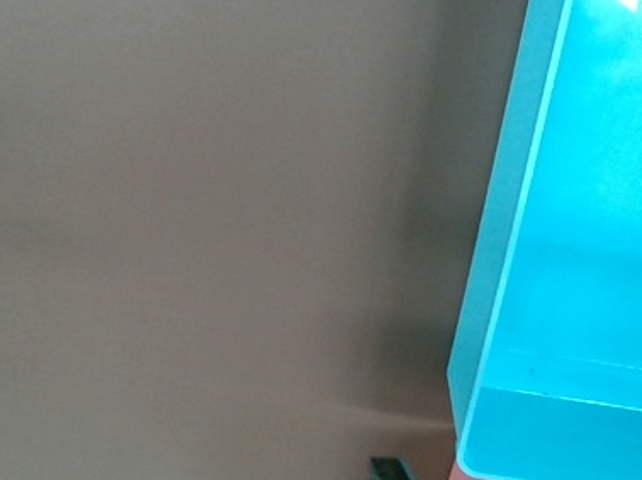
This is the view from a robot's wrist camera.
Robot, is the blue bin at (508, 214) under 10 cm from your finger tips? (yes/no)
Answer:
no
